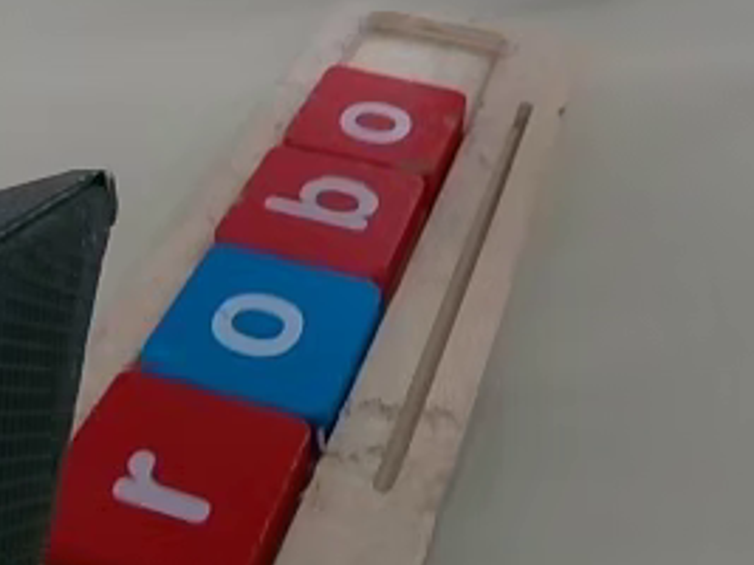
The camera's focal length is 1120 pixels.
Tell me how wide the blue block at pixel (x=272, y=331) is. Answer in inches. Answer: 1.3 inches
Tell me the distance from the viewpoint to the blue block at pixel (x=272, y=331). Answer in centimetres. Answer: 17.3 centimetres
